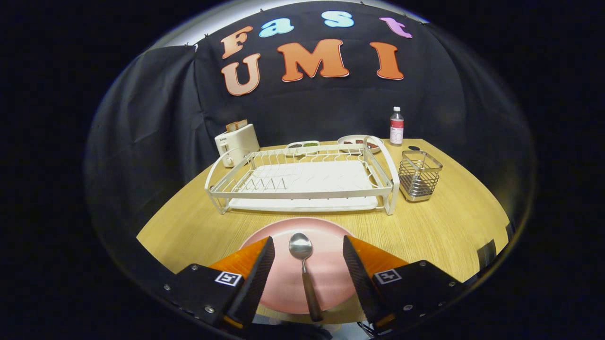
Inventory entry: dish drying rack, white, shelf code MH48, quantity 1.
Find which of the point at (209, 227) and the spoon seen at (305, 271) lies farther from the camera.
The point at (209, 227)
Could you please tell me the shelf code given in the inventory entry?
MH48
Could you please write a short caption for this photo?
A gripper reaches toward a spoon on a pink plate, in front of a white dish rack on a wooden table.
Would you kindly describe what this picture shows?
It is a fisheye view of a wooden table with a pink plate holding a spoon, a white dish rack, a toaster, a bottle and a wire basket, with colourful letters on a dark curtain behind and gripper fingers in the foreground.
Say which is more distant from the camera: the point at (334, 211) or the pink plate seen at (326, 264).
The point at (334, 211)
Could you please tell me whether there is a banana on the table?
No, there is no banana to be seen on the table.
